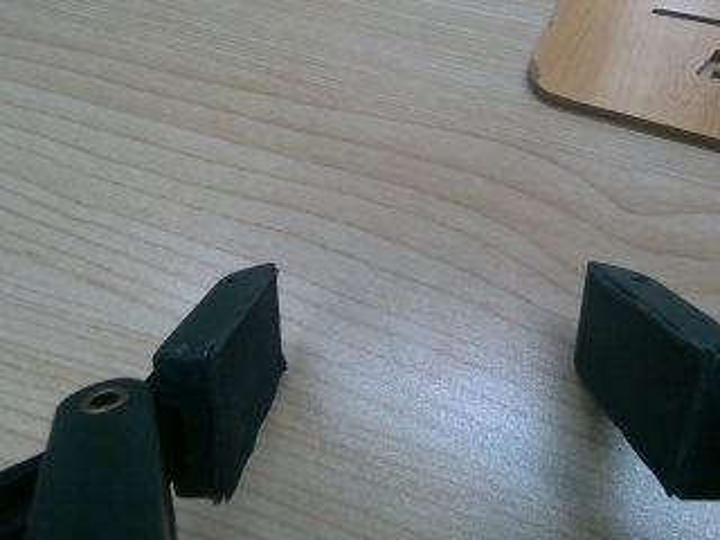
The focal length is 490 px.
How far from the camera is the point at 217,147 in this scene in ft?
0.484

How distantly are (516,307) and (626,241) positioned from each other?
3.4 centimetres

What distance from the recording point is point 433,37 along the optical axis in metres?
0.165

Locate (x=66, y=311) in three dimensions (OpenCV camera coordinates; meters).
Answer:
(-0.072, 0.010, 0.124)

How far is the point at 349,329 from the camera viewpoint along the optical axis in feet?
0.374

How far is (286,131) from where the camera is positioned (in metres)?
0.148

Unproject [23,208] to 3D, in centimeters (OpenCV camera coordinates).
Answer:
(-9.5, -1.8, 14.3)

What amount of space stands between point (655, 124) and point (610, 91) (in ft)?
0.055

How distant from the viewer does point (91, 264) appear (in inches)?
5.13

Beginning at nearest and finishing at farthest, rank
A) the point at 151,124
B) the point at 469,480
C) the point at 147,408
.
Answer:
the point at 147,408 → the point at 469,480 → the point at 151,124

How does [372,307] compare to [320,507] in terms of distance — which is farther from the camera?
[372,307]

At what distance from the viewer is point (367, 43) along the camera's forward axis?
166mm

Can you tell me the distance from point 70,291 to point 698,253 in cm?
15.7

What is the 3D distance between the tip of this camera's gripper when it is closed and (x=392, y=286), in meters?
0.010

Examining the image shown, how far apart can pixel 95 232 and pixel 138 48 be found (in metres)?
0.080

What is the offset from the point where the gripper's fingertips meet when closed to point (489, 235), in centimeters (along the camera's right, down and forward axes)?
(1.8, -1.5, 1.1)

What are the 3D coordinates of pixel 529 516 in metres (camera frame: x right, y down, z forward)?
(0.032, 0.047, 0.091)

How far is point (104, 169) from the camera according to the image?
0.147 m

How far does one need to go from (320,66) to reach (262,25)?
3.4 centimetres

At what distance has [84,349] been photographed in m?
0.118

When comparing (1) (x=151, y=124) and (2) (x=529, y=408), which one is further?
(1) (x=151, y=124)

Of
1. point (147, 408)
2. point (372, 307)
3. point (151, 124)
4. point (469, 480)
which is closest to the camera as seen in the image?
point (147, 408)

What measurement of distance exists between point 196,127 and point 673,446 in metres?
0.145

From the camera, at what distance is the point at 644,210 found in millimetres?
123

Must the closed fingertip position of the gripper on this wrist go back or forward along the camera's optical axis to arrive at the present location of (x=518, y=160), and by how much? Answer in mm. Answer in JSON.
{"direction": "forward", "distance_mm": 23}

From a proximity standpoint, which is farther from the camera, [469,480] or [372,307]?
[372,307]

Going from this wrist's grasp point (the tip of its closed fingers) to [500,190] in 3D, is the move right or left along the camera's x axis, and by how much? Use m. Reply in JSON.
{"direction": "right", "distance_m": 0.023}
